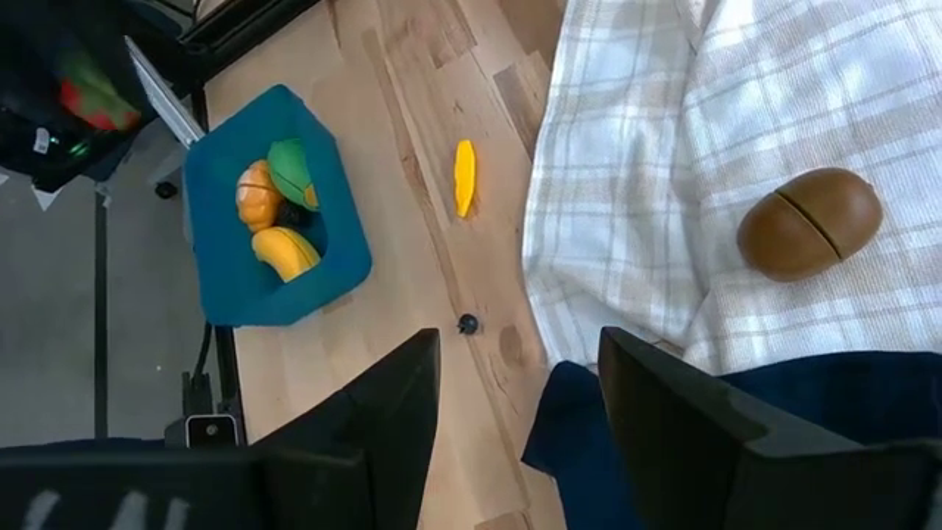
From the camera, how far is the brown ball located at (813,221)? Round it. The camera is separated from the brown ball located at (813,221) by 24 cm.
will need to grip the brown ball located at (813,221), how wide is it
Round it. The brown ball located at (813,221) measures 5 cm across.
